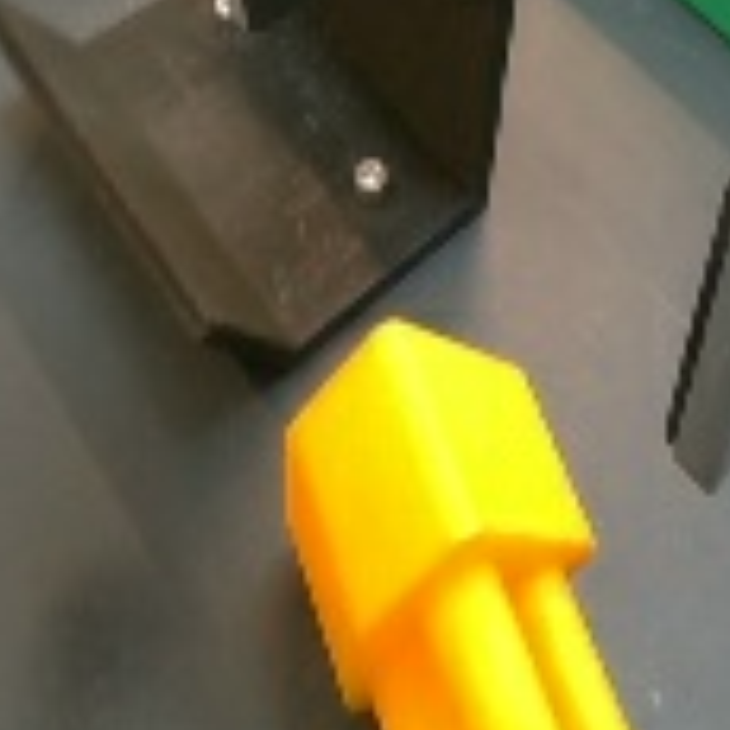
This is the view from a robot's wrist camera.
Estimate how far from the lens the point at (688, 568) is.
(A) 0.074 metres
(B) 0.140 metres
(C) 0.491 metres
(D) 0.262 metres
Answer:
D
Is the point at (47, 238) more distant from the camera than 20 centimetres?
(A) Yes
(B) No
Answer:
A
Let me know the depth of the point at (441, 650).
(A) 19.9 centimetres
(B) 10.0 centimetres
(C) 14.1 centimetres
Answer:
A
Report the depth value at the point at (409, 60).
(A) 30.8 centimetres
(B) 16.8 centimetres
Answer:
A
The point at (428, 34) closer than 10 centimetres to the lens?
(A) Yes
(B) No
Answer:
B
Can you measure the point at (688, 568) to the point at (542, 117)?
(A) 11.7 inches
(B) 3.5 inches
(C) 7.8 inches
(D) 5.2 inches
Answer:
D
